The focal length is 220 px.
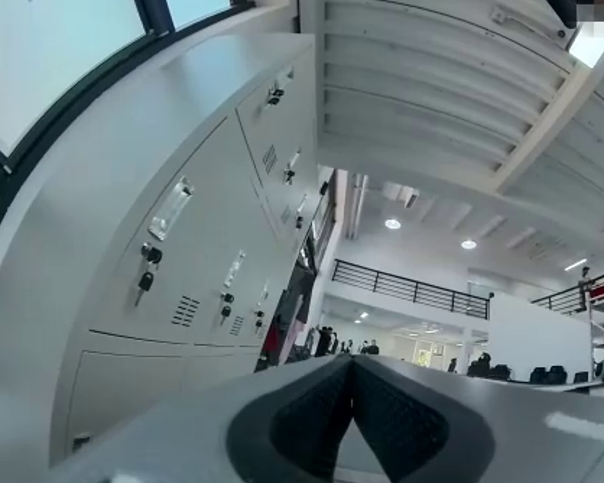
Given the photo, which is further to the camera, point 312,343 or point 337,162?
point 312,343

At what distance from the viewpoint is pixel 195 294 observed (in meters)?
0.459

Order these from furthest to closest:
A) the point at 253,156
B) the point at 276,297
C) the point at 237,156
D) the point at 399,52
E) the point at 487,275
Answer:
the point at 487,275, the point at 399,52, the point at 276,297, the point at 253,156, the point at 237,156

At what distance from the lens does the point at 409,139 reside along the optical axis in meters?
1.775

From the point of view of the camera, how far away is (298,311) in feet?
6.466

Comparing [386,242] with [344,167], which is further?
[386,242]

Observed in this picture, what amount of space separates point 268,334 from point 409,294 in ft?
15.517

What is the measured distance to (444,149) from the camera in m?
1.683

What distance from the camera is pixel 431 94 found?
132.8 centimetres

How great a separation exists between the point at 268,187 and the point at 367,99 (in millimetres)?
1564

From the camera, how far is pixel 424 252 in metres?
5.308

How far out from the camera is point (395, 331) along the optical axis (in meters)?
5.374

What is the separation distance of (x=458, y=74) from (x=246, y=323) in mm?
2008

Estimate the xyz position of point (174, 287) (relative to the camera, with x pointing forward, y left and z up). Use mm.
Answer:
(392, 242, -83)

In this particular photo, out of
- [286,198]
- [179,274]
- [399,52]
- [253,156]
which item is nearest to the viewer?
[179,274]

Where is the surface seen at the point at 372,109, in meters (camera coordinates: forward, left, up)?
(1.686, -0.574, 1.175)

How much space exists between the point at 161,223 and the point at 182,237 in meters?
0.061

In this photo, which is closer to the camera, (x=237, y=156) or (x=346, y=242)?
(x=237, y=156)

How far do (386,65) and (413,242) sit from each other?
504.6 centimetres

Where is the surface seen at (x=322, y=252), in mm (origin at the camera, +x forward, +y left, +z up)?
(5788, -550, -287)

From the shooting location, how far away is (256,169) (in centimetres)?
56.2

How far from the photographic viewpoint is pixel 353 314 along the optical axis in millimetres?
5799

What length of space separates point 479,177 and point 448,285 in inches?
168.22
